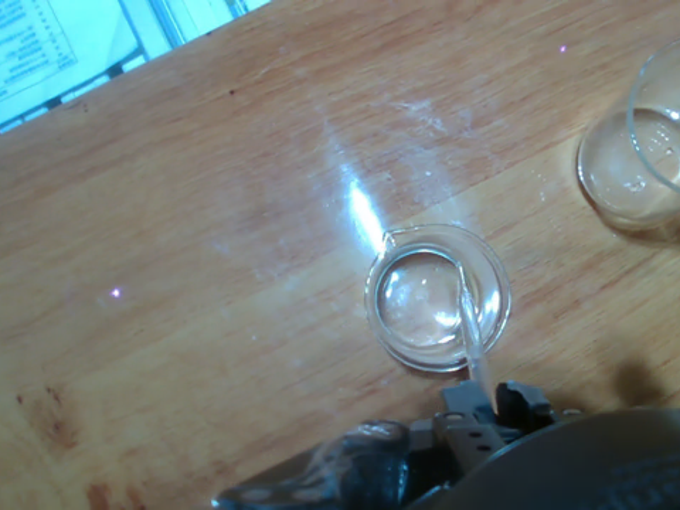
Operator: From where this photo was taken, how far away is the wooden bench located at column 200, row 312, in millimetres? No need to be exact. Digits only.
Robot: 409
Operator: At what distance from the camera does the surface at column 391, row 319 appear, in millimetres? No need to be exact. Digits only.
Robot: 393
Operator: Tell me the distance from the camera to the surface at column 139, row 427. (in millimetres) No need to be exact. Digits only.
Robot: 407
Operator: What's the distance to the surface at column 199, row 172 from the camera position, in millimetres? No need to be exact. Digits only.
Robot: 417
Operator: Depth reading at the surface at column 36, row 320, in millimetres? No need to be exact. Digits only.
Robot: 417
